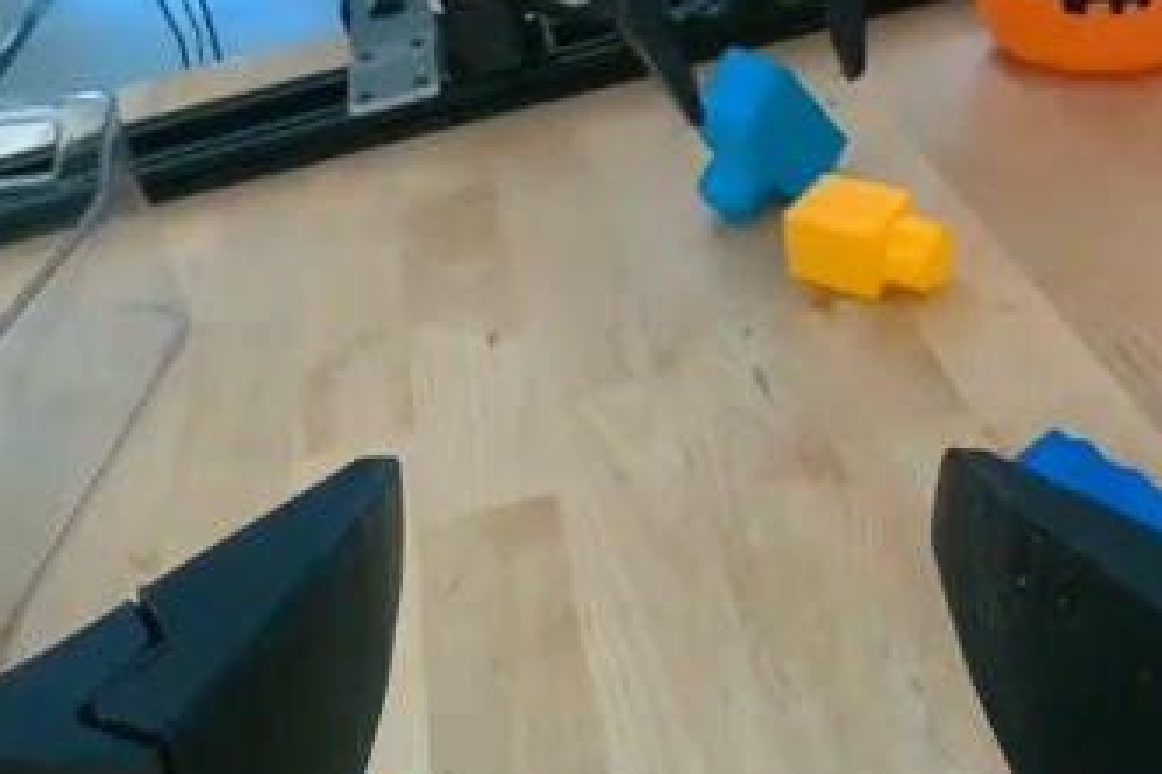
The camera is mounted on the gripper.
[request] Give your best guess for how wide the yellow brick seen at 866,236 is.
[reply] 5.9 centimeters
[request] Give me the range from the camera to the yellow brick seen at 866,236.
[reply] 41.1 centimeters
